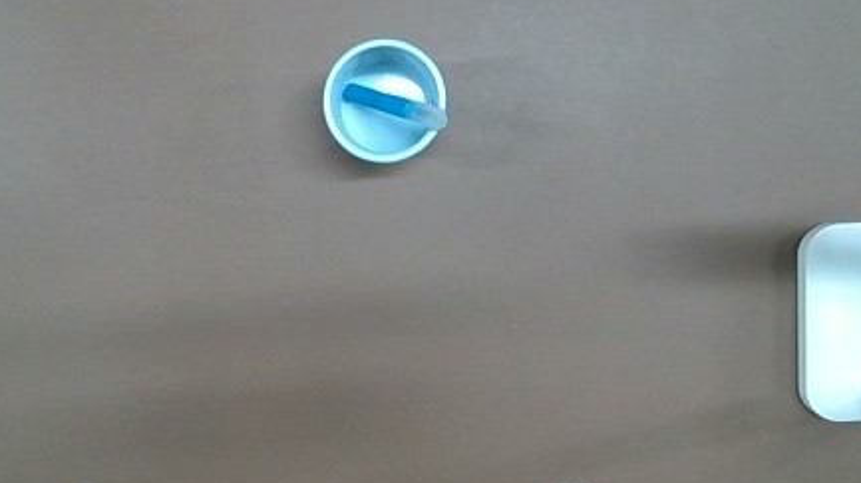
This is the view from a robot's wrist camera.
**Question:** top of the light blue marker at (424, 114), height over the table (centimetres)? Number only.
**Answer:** 10.4

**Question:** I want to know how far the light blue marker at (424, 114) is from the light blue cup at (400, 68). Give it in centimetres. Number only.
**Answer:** 7.0

